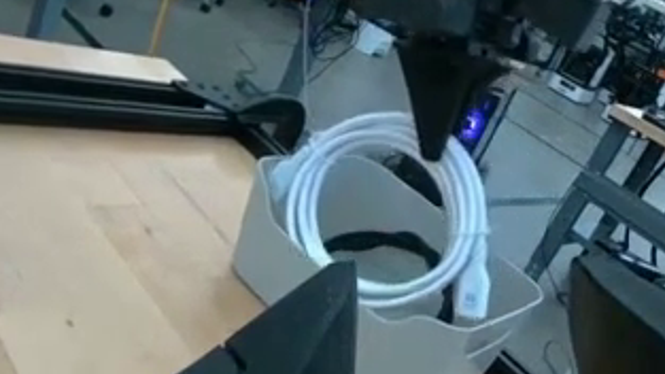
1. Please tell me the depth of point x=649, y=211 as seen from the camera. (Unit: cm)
It's roughly 264.4 centimeters from the lens.
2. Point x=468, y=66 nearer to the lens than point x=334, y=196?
yes
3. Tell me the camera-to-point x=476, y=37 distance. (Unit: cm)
Depth: 40.5 centimeters.
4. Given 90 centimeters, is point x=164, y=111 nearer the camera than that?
yes
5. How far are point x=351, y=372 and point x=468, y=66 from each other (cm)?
roughly 33.9 centimeters
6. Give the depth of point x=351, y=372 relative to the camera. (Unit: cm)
About 9.6 centimeters.
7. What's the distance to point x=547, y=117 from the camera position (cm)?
Roughly 449.0 centimeters.
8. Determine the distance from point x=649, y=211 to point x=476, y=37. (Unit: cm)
I'd say 253.7 centimeters.
